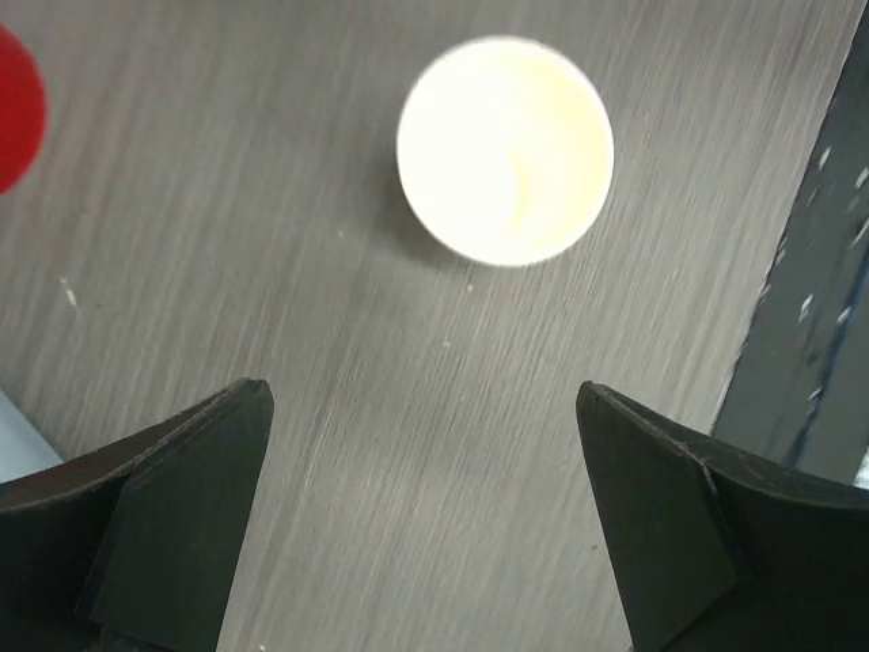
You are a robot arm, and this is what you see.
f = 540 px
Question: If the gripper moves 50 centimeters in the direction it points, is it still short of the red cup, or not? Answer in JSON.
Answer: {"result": false}

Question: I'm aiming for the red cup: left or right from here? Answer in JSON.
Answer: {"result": "left"}

